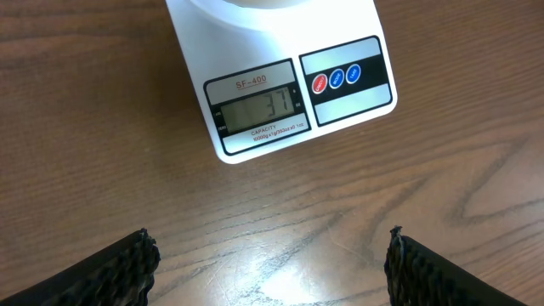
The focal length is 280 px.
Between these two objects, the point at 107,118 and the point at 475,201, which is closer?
the point at 107,118

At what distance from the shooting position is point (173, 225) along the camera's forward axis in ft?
0.676

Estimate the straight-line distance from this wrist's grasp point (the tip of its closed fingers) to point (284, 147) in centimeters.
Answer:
12.3

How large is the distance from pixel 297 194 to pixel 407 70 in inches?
5.78

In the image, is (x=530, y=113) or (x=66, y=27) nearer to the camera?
(x=66, y=27)

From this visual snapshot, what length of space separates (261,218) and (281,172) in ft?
0.130

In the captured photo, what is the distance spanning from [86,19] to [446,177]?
319 mm

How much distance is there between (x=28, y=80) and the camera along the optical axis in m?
0.192

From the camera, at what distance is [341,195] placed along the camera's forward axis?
229 mm

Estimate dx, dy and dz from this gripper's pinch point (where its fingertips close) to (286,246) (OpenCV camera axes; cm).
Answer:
(1.1, 4.0, 12.5)

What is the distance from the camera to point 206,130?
0.212 metres

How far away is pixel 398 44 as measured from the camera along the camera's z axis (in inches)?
9.54

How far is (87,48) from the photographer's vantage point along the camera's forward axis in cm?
19.9

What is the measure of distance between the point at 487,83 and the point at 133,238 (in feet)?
1.025

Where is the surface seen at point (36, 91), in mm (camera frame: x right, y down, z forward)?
(-168, -44, 193)

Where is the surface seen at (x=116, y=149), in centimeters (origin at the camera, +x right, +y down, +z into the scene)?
(-11.5, -0.3, 20.1)

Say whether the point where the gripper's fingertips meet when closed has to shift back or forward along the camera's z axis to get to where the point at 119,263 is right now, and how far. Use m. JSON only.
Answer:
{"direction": "back", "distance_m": 0.019}

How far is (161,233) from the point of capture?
0.204 m

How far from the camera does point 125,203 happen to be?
0.201m

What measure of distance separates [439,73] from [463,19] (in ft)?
0.194

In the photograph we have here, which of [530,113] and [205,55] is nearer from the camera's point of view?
[205,55]

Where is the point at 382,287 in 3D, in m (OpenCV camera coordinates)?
(0.092, 0.114, 0.233)

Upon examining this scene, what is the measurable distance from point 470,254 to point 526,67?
188mm

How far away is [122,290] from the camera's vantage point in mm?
80

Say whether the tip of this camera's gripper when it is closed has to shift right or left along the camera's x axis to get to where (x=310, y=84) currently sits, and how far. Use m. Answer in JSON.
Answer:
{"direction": "right", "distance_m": 0.028}
